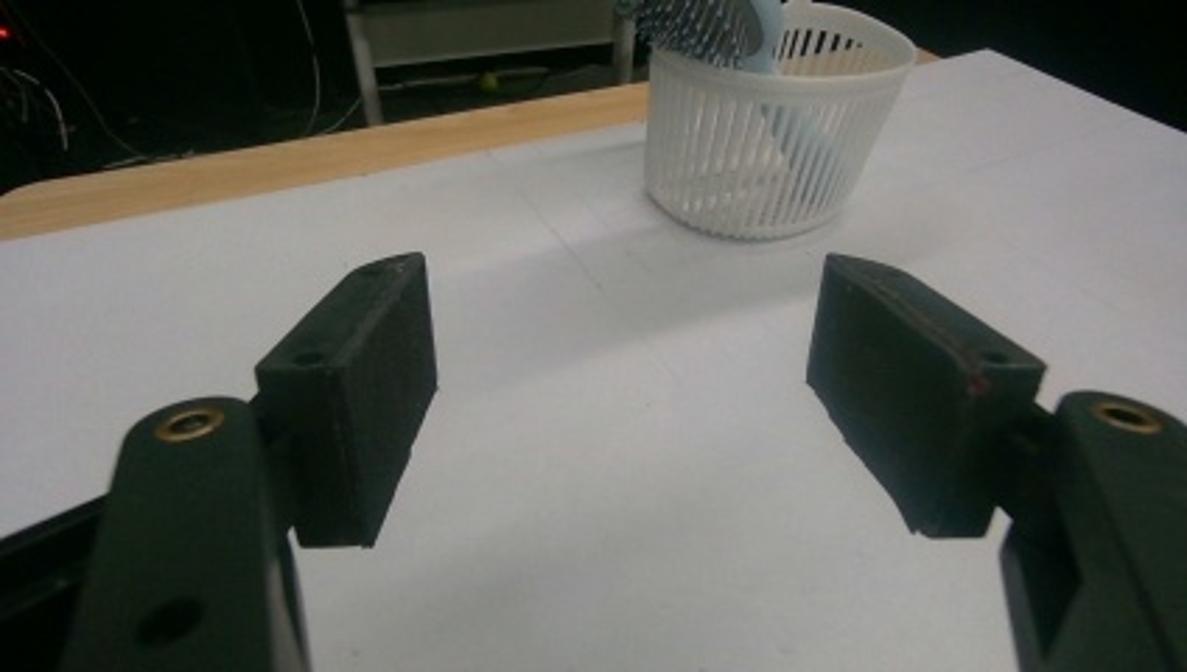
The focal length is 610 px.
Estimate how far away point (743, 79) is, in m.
0.273
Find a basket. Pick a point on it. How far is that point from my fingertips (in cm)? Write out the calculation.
Where the fingertips would meet: at (620, 310), depth ≈ 10.8 cm
Basket: at (771, 133), depth ≈ 29.1 cm
Ahead = object depth − fingertip depth = 29.1 − 10.8 = 18.3 cm
Right of the fingertips ≈ 8.0 cm
Down from the fingertips ≈ -9.3 cm
Distance = √(ahead² + right² + down²) = √(18.3² + 8.0² + (-9.3)²) = 22.0 cm
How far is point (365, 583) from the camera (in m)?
0.194
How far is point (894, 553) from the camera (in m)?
0.214
